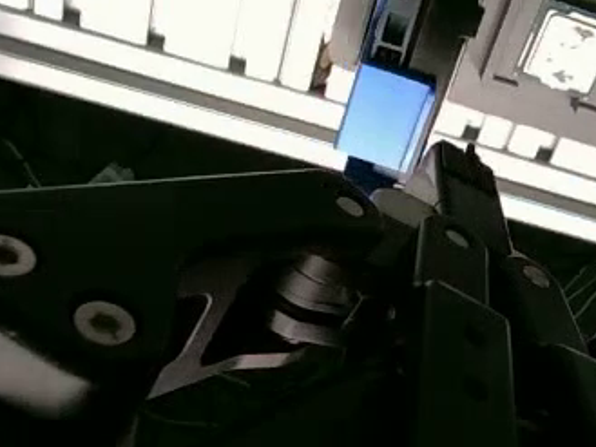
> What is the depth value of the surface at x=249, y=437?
It's 2.9 inches away.
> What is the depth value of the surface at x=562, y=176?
It's 14.1 inches away.
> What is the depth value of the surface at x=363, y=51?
It's 7.5 inches away.
